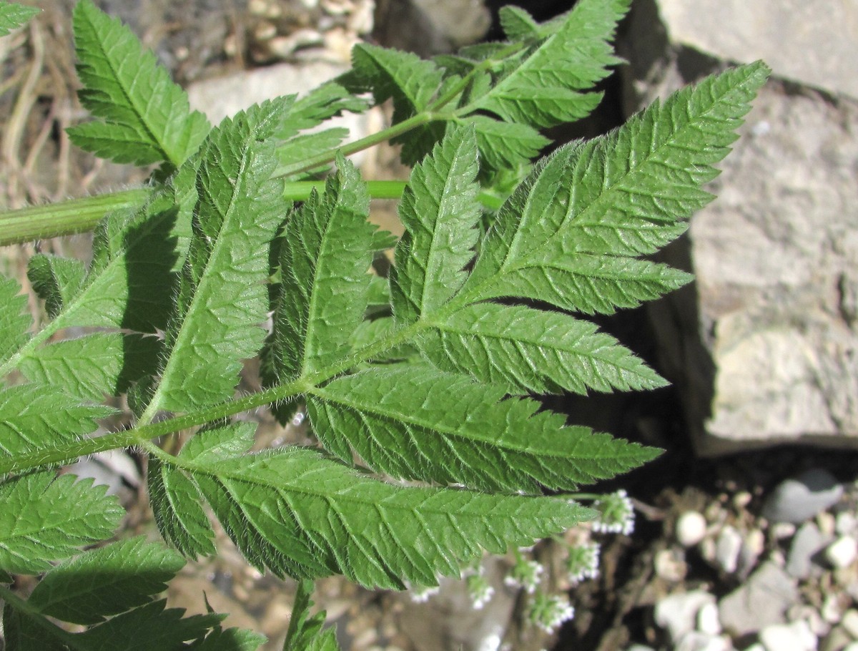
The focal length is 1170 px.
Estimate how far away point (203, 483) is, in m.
0.15
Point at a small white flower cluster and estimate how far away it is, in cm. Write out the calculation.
Pixel: (550, 612)
Endpoints: (528, 612), (574, 611)
Size in pixels = √((574 − 528)² + (612 − 611)²) = 46 px
Physical size ≈ 1.1 cm
Depth = focal length × physical size / size in pixels = 1170 × 1.1 / 46 = 28.0 cm
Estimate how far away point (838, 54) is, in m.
0.29
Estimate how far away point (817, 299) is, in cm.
28.2
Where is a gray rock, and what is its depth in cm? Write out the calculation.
Pixel: (758, 601)
Endpoints: (723, 627), (791, 577)
Size in pixels = √((791 − 723)² + (627 − 577)²) = 84 px
Physical size ≈ 2.2 cm
Depth = focal length × physical size / size in pixels = 1170 × 2.2 / 84 = 30.6 cm
